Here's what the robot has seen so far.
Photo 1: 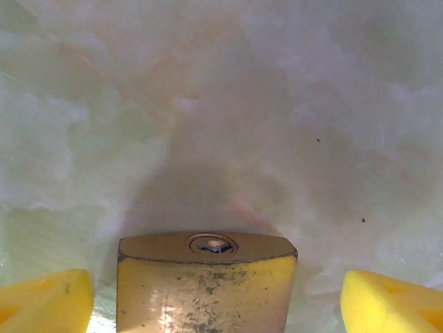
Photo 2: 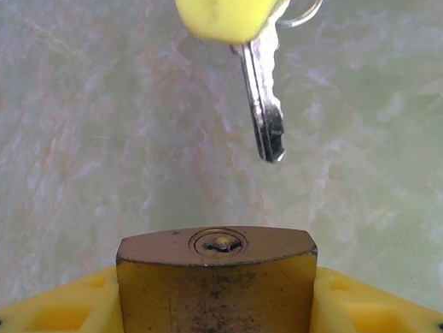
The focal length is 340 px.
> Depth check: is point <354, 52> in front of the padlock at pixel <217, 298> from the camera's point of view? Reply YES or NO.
NO
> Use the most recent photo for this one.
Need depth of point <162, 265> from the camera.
Depth: 7.4 cm.
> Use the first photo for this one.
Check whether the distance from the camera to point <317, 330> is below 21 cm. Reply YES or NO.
YES
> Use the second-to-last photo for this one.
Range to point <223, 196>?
About 9.7 cm from the camera.
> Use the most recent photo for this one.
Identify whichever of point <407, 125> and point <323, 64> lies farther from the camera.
Point <323, 64> is deeper.
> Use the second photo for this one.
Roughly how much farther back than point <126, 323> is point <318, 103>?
My estimate is 19.9 cm.
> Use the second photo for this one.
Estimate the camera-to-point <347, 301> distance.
Approximately 6.9 cm.
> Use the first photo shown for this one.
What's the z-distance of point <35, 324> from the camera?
6.3 cm from the camera.
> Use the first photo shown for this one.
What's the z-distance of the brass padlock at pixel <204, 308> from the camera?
Looks like 7.5 cm.
